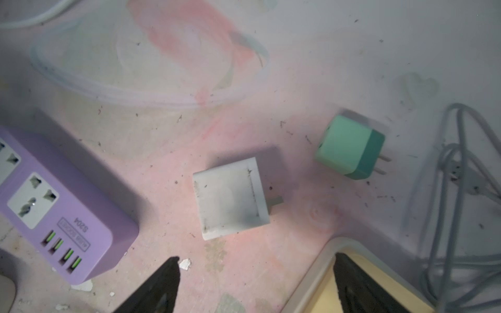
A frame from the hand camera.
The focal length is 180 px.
Sweeping a sheet leftward across the whole view, which ends up covered first: the white charger block at pixel (228, 187) or the purple plastic power strip at pixel (96, 230)? Format: JSON Answer: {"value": "the white charger block"}
If the purple plastic power strip at pixel (96, 230) should be pushed away from the white charger block at pixel (228, 187), do the fingers go on its right or left side in the camera image? Format: JSON Answer: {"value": "right"}
